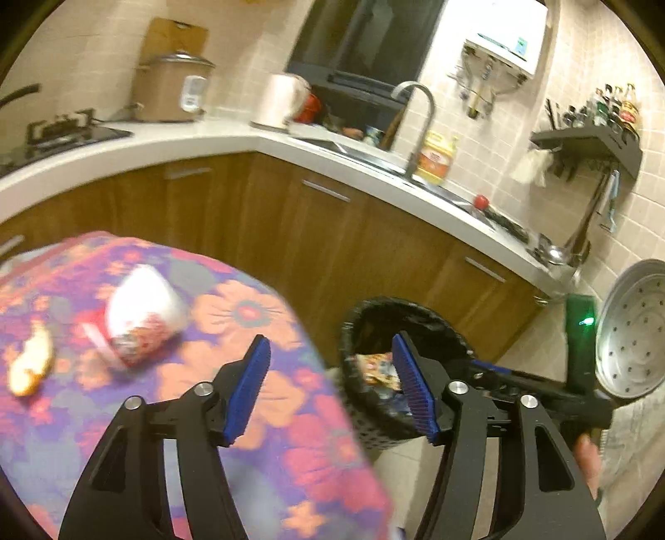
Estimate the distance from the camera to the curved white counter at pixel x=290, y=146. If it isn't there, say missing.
64.7 centimeters
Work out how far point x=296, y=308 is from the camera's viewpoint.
92.1 centimeters
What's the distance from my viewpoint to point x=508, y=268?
57.7 centimeters
